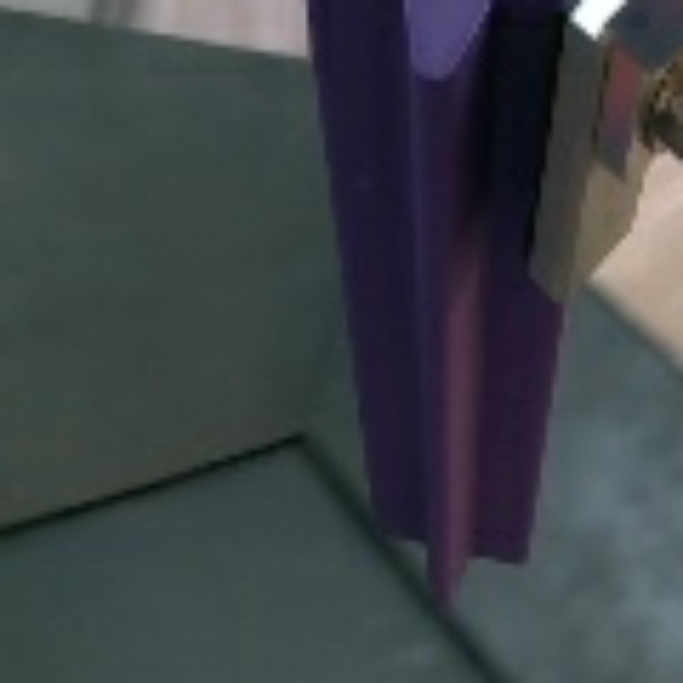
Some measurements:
[INFO] depth reading for the point at [503, 14]: 0.115 metres.
[INFO] the point at [173, 88] depth: 0.562 metres.
[INFO] which farther the point at [65, 338] or the point at [486, 162]: The point at [65, 338].
[INFO] the point at [122, 418] ↔ the point at [503, 14] distance: 0.439 metres.
[INFO] farther object (the point at [355, 429] | the point at [8, 253]): The point at [355, 429].
[INFO] depth of the point at [122, 418]: 0.524 metres.
[INFO] dist the point at [8, 253] to the point at [65, 338]: 0.046 metres.
